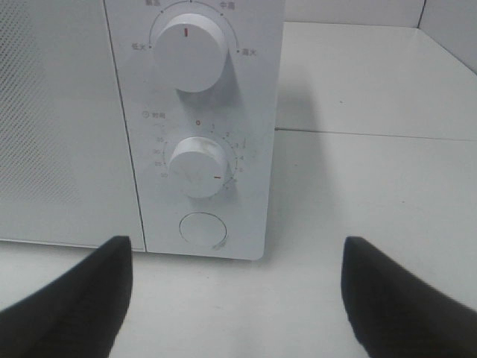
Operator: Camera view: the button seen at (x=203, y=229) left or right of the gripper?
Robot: left
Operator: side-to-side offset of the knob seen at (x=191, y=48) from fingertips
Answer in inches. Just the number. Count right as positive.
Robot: -0.9
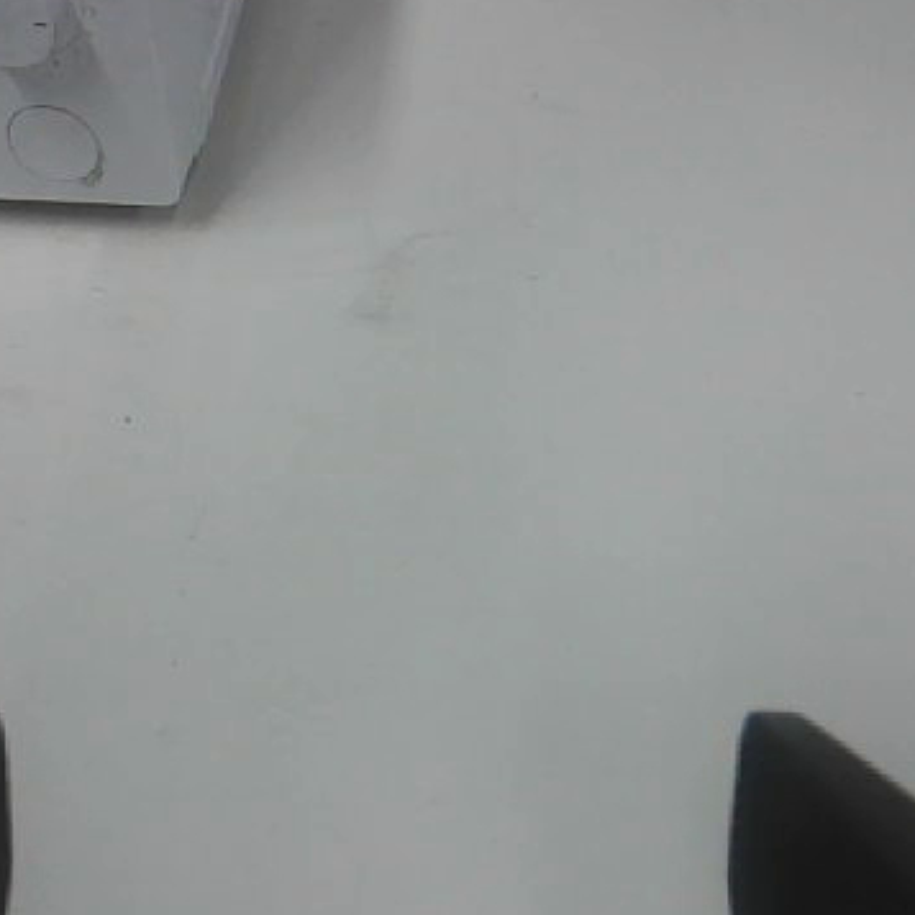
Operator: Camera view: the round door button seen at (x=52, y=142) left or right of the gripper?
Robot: left
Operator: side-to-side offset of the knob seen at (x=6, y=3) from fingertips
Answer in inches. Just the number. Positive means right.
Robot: -4.6
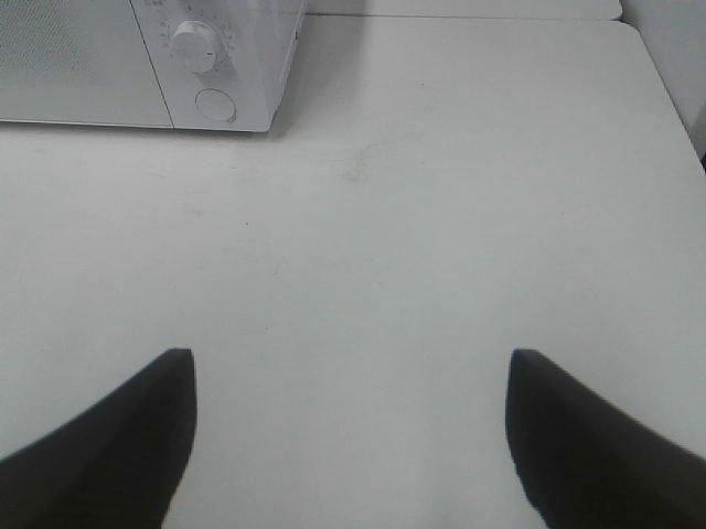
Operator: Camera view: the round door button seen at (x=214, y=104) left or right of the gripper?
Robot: left
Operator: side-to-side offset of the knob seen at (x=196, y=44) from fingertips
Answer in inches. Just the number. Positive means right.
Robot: -4.5
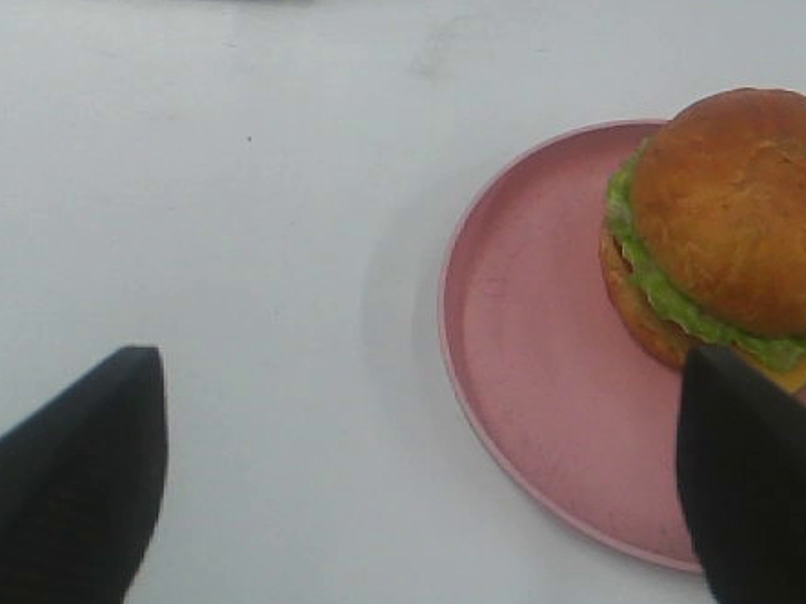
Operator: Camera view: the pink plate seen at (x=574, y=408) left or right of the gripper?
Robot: right
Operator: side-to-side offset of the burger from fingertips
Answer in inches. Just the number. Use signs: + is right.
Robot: 4.4
